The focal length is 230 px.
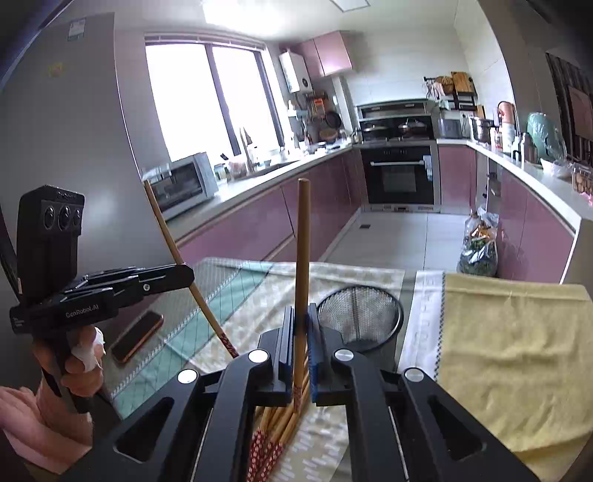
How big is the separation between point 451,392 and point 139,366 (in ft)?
1.586

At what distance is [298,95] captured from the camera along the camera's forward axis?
2168 millimetres

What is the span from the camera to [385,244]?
182.2cm

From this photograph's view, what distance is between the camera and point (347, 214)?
218.4 cm

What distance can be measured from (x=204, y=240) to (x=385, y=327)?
0.807 m

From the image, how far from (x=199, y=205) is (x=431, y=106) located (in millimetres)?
2576

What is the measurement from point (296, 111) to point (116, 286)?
255.6 cm

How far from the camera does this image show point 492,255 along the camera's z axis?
3.007ft

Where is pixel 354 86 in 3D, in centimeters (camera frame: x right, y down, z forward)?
(69.1, -209.9, 217.0)

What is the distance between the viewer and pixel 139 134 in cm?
95.7

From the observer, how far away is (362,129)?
88.66 inches

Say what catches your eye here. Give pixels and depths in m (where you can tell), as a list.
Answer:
- phone (137, 335): 0.378 m
- yellow towel (512, 352)
- mesh holder (361, 319)

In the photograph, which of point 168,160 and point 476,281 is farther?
point 168,160

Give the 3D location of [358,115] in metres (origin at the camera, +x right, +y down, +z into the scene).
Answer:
(0.732, -1.711, 2.306)

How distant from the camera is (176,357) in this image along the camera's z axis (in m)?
0.321

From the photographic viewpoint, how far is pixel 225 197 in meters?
1.009

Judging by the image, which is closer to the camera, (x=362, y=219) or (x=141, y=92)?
(x=141, y=92)
